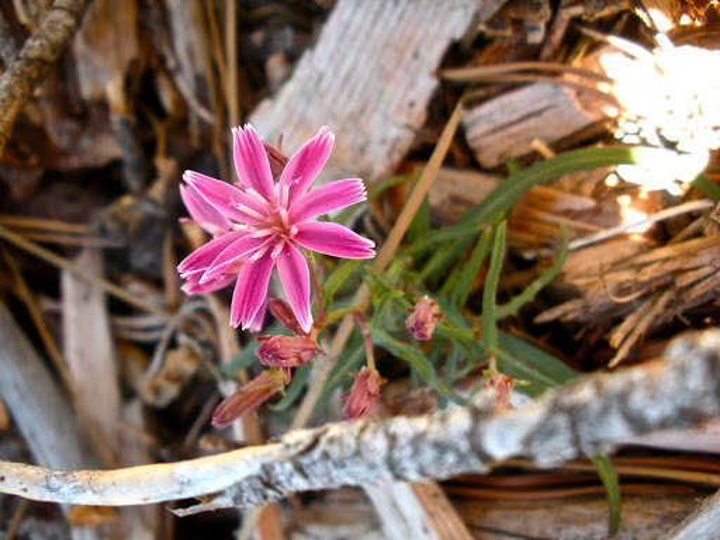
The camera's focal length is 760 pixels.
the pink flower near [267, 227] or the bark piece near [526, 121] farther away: The bark piece
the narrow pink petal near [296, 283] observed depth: 93 mm
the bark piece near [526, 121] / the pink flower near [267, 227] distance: 51 mm
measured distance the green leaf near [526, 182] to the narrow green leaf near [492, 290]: 18 mm
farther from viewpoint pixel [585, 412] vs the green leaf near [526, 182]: The green leaf near [526, 182]
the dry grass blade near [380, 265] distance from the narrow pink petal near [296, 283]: 25 mm
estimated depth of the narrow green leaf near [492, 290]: 106 mm
